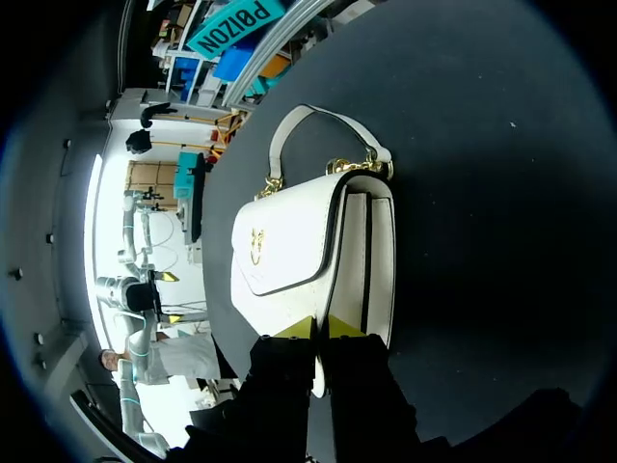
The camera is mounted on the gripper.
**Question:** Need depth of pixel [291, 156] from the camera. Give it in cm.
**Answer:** 24 centimeters.

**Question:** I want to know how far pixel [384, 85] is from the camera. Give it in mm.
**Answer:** 134 millimeters.

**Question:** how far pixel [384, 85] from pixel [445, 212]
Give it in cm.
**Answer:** 12 centimeters.

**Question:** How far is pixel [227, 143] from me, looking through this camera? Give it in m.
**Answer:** 2.96 meters.

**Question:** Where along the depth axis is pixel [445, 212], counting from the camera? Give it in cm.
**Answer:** 11 centimeters.

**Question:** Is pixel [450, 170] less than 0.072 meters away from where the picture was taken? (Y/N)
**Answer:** N.

